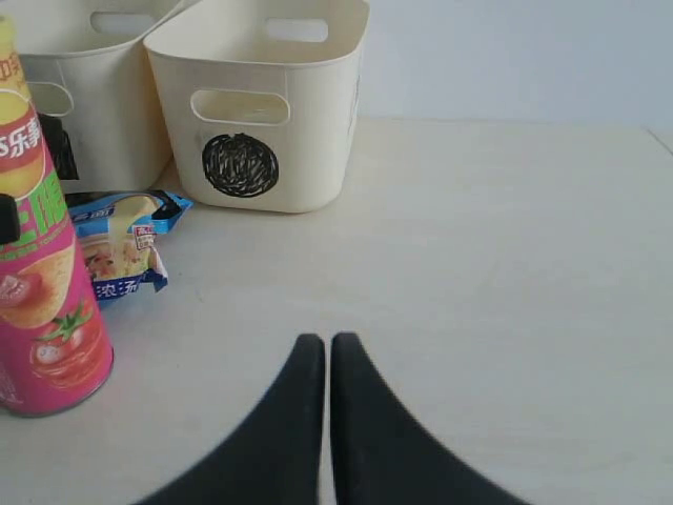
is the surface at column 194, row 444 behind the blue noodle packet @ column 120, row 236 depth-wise no
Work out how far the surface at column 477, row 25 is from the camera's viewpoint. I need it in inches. about 23.4 in
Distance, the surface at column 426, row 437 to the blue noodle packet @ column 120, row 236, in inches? about 12.5 in
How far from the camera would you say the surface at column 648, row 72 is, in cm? about 61.3 cm
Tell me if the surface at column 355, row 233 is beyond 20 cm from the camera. yes
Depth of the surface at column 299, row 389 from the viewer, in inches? about 3.5 in
